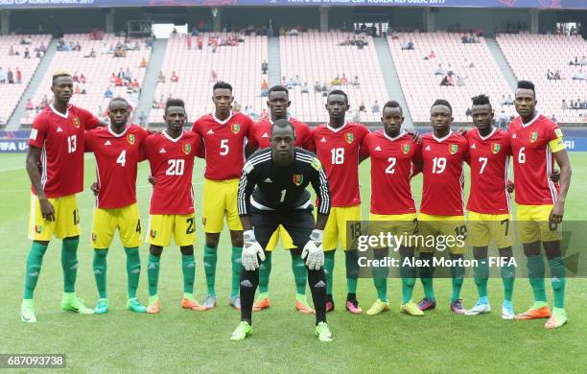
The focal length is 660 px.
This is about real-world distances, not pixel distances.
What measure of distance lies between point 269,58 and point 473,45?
1430 cm

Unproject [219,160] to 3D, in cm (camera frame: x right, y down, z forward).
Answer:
(-80, -29, 712)

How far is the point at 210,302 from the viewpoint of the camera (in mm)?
7055

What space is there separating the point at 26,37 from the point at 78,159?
4390 centimetres

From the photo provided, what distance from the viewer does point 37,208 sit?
658 centimetres

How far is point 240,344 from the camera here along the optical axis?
5770 millimetres

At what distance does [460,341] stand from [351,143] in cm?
234

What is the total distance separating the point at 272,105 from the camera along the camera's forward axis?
691 cm

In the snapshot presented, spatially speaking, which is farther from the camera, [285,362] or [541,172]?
[541,172]

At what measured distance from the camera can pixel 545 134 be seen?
6375 mm

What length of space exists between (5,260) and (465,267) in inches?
247

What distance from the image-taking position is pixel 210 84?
41.3 m

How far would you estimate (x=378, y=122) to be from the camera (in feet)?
118

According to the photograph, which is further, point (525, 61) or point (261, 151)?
point (525, 61)

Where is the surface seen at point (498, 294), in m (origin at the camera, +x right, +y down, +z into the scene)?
(2.35, 1.24, 7.55)

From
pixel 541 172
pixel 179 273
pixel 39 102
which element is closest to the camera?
pixel 541 172

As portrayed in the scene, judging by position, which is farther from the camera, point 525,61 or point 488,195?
point 525,61

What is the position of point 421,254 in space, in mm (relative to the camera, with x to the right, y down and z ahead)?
(1364, 721, 7012)

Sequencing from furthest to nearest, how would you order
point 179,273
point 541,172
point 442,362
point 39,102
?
point 39,102, point 179,273, point 541,172, point 442,362

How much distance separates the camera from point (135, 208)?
23.2 ft

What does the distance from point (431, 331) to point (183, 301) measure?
8.57ft

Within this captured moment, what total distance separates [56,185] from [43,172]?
0.18 metres

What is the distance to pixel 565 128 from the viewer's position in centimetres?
3359
